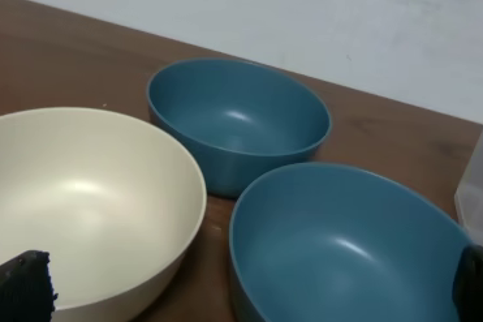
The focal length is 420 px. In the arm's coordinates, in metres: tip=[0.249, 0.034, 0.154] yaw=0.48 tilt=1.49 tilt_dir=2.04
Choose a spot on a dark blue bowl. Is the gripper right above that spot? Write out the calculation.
Dark blue bowl: pixel (244, 115)
Going straight down, the gripper lands: below the image
Gap right in the image ≈ 0.033 m
Gap up in the image ≈ 0.338 m
Image right, in the arm's axes = (cos(yaw), sin(yaw)) = (cos(0.48), sin(0.48)) = (0.887, 0.462)
Image up, in the arm's axes = (-sin(yaw), cos(yaw)) = (-0.462, 0.887)
Move = gap right × image right + gap up × image up = 0.033 × (0.887, 0.462) + 0.338 × (-0.462, 0.887) = (-0.127, 0.315) m
Goal = tip + move = (0.249, 0.034) + (-0.127, 0.315) = (0.122, 0.349) m
Distance to move = √((-0.127)² + 0.315²) = 0.340 m
Lined up (within 0.02 m)? 0.340 ≥ 0.02, so no
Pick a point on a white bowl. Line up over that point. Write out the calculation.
White bowl: pixel (69, 183)
Going straight down, the gripper lands: below the image
Gap right in the image ≈ -0.103 m
Gap up in the image ≈ 0.188 m
Image right, in the arm's axes = (cos(yaw), sin(yaw)) = (cos(0.48), sin(0.48)) = (0.887, 0.462)
Image up, in the arm's axes = (-sin(yaw), cos(yaw)) = (-0.462, 0.887)
Move = gap right × image right + gap up × image up = -0.103 × (0.887, 0.462) + 0.188 × (-0.462, 0.887) = (-0.178, 0.119) m
Goal = tip + move = (0.249, 0.034) + (-0.178, 0.119) = (0.071, 0.153) m
Distance to move = √((-0.178)² + 0.119²) = 0.214 m
Already lined up (within 0.02 m)? 0.214 ≥ 0.02, so no
